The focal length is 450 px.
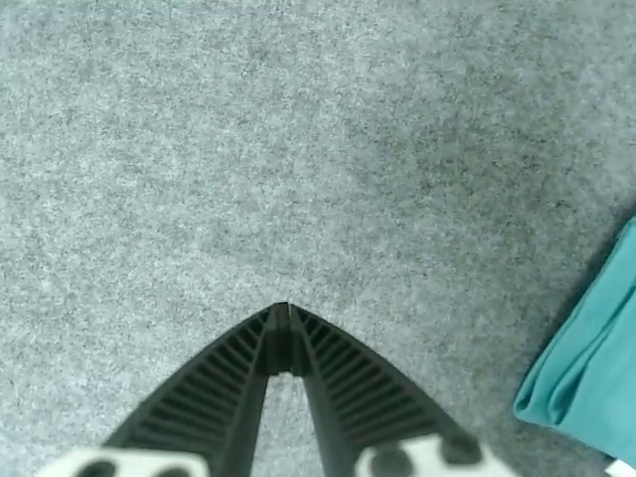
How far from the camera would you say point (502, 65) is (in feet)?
0.77

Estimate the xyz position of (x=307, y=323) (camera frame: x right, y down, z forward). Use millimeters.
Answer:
(-2, 22, 116)

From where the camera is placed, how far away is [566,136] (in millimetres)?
237

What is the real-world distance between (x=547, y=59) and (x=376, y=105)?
0.09 meters

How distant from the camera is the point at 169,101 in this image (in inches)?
9.42

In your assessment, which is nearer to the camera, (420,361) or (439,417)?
(439,417)

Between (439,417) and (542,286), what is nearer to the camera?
(439,417)

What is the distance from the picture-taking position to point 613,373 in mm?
238

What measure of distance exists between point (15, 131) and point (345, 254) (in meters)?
0.19

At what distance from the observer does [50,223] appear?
0.800 ft

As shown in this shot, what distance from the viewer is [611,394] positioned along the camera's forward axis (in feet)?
0.78

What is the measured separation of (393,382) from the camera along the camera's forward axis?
91 millimetres

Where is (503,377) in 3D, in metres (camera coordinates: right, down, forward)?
(0.102, 0.075, 0.245)

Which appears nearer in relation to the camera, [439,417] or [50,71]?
[439,417]

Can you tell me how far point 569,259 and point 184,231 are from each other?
0.680ft

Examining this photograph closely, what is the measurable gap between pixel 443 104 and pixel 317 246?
0.328 ft

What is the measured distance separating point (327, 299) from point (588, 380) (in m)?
0.14

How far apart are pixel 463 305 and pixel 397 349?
43mm

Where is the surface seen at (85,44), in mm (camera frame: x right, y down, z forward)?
(-122, -103, 238)

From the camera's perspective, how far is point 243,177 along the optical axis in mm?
240

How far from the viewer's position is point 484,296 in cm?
24.2
